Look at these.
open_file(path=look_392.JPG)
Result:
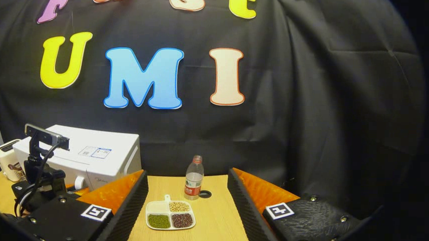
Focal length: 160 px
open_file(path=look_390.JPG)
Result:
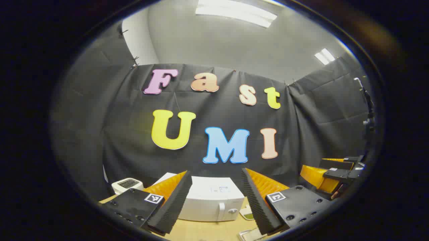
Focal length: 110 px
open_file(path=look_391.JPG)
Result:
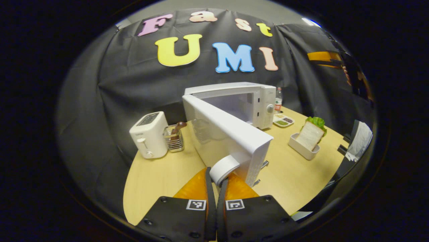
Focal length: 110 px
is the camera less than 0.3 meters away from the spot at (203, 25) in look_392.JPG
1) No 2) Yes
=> 1)
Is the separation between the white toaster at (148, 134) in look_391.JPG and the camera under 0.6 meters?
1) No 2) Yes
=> 2)
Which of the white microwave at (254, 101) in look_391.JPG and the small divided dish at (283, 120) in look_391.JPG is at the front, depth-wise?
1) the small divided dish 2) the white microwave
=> 2)
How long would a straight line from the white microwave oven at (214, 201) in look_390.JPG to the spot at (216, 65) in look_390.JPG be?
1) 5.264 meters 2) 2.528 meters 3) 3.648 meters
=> 2)
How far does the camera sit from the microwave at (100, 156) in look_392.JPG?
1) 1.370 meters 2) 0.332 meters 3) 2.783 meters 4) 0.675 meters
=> 2)
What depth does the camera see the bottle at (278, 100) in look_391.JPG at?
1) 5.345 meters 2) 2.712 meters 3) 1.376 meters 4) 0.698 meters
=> 4)
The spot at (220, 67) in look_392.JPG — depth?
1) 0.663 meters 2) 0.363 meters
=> 1)
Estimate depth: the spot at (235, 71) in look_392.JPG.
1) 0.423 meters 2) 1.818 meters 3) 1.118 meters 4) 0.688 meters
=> 4)
